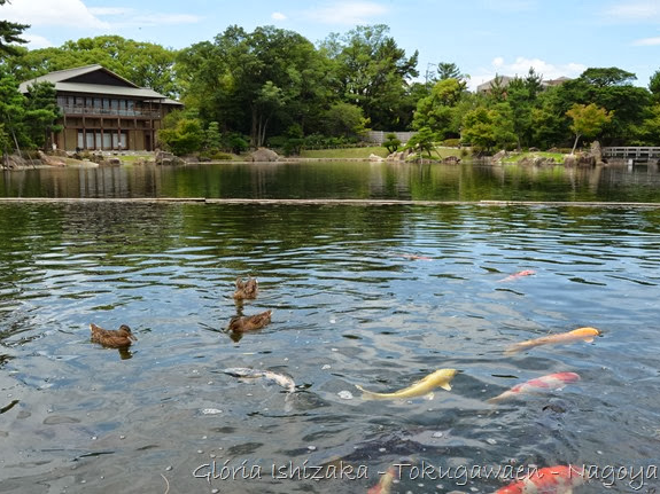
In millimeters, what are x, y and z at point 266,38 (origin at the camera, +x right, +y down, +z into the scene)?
(-7760, -25658, 74316)

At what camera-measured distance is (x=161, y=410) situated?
5591 millimetres

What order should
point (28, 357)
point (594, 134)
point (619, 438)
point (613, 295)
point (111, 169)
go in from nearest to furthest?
point (619, 438) → point (28, 357) → point (613, 295) → point (111, 169) → point (594, 134)

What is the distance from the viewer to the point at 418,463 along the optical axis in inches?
188

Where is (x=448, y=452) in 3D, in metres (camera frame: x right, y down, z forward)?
(0.95, 1.66, 4.92)

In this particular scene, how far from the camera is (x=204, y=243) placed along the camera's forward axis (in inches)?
562

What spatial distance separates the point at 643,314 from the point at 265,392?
5.65 metres

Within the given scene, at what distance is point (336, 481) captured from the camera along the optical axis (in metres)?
4.53

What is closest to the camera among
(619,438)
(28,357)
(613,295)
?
(619,438)

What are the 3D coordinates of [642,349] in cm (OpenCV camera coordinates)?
(367, 120, 718)

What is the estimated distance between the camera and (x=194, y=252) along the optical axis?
13.1 metres

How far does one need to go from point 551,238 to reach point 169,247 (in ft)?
30.4

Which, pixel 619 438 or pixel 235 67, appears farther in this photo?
pixel 235 67

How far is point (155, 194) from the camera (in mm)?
27088

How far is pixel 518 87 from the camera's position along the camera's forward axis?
7334 cm

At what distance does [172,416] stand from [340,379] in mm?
1733

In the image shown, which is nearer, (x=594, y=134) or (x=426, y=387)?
(x=426, y=387)

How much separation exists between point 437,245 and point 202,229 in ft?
21.2

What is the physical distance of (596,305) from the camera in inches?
354

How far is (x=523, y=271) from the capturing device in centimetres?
1111

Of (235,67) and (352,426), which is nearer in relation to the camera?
(352,426)

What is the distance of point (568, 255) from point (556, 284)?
314cm

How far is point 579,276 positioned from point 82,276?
882 cm
